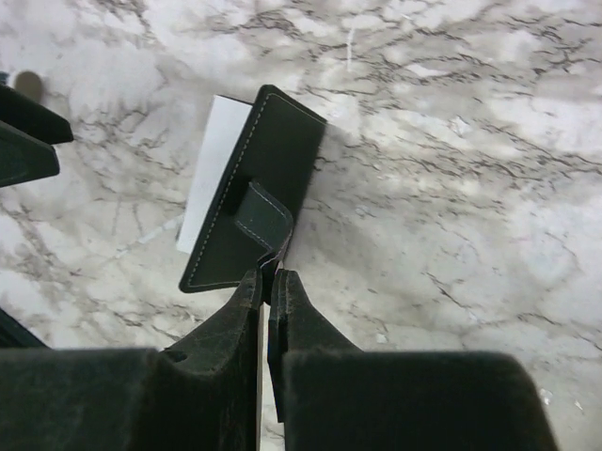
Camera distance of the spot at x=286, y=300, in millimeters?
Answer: 110
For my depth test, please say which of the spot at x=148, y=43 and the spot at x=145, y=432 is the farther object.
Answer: spot at x=148, y=43
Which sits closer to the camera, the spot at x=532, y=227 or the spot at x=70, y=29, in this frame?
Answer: spot at x=532, y=227
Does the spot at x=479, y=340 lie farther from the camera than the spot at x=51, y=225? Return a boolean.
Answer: false
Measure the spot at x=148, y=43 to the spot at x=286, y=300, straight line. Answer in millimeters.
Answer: 275
